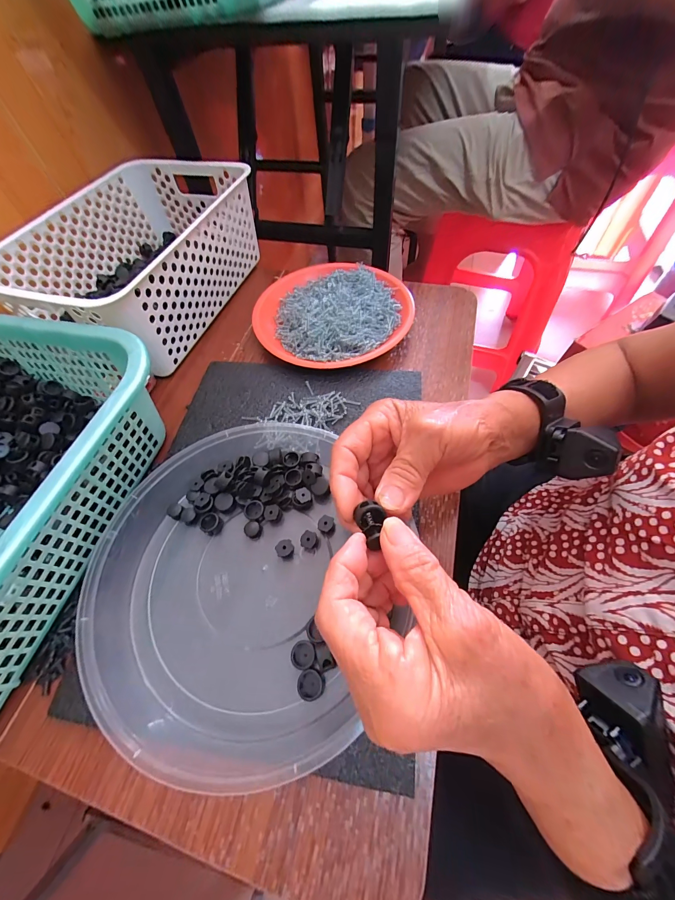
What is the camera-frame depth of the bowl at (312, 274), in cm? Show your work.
Opposite edges: (251, 316), (415, 316)
Physical size across the view ≈ 20.2 cm
Size in the image = 415 − 251 = 164 px
Focal length ≈ 320 px
Distance = focal length × physical size / size in the image = 320 × 20.2 / 164 = 39.4 cm
